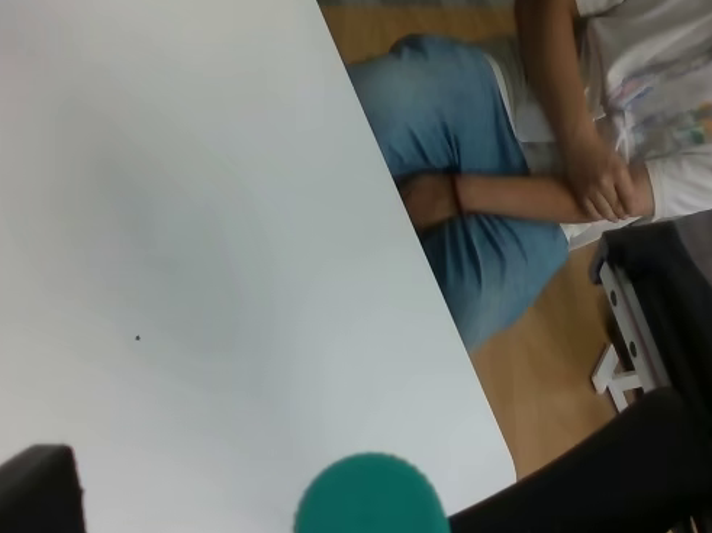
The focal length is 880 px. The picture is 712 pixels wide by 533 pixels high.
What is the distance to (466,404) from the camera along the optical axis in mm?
592

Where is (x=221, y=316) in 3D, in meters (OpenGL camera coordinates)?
(-0.064, -0.024, -0.418)

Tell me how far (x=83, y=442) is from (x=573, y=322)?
2382 millimetres

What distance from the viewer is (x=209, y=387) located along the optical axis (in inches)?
15.71

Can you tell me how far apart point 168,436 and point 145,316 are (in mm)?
52

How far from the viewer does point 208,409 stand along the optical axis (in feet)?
1.29

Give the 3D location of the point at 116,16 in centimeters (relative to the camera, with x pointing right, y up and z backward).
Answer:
(-11.2, 11.7, -42.4)

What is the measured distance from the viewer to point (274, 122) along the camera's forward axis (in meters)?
0.50

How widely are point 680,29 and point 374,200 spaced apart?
604 millimetres

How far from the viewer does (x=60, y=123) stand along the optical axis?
374mm

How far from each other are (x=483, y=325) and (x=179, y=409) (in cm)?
72.4

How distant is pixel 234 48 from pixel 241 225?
10.8 cm

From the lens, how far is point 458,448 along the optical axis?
56.6cm

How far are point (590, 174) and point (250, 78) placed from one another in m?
0.66

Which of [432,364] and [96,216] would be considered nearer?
[96,216]

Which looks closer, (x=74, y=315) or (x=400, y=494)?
(x=400, y=494)

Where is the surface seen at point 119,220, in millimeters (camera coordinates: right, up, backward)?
(-101, 20, -385)

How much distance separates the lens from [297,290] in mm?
474

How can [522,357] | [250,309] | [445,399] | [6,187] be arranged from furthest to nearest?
[522,357]
[445,399]
[250,309]
[6,187]

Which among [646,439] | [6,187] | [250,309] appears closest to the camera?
[646,439]

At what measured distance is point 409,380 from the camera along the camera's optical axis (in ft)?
1.78

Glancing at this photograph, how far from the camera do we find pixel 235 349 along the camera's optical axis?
42.0cm

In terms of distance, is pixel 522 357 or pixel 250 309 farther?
pixel 522 357
